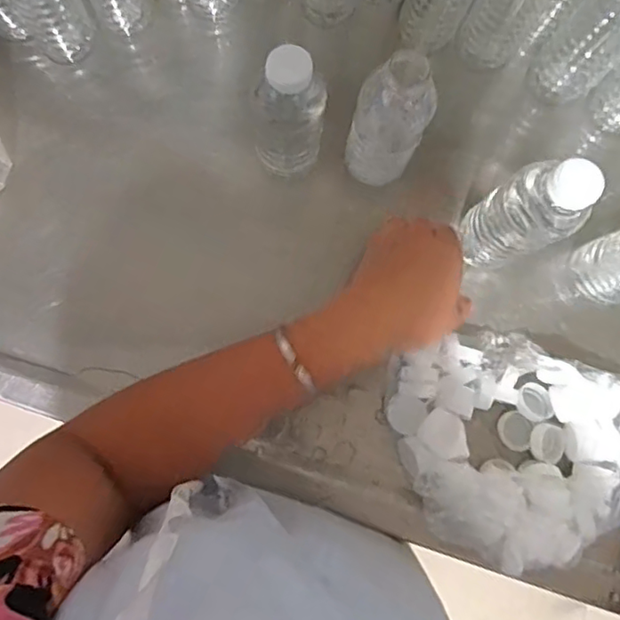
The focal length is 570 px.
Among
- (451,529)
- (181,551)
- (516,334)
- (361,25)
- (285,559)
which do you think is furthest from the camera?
(361,25)

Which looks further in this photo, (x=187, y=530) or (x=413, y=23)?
(x=413, y=23)

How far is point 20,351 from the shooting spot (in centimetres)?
50.9

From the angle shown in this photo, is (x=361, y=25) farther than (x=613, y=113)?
Yes

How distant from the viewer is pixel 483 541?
46.7cm

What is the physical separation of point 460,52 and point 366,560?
1.534ft

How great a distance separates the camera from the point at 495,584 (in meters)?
1.40

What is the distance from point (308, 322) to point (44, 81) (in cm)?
37.5

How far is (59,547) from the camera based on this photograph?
10.70 inches

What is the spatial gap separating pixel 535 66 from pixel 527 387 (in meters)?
0.31

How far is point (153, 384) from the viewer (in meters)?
0.38

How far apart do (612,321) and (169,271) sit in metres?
0.41

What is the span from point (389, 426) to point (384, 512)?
0.07 m

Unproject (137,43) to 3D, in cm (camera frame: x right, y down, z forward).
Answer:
(-18.3, -28.3, 56.2)

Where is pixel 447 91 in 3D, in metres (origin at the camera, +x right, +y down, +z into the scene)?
(0.165, -0.266, 0.672)

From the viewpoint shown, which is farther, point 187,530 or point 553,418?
point 553,418

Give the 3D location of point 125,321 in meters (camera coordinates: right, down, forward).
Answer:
(-0.172, 0.009, 0.521)

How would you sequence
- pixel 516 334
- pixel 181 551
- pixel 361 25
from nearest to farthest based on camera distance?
pixel 181 551, pixel 516 334, pixel 361 25

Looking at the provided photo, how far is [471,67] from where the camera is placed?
576 millimetres

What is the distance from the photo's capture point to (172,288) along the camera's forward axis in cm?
53.1

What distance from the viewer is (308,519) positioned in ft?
1.40

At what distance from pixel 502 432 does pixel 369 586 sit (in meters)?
0.20

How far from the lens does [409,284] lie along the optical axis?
0.40 meters
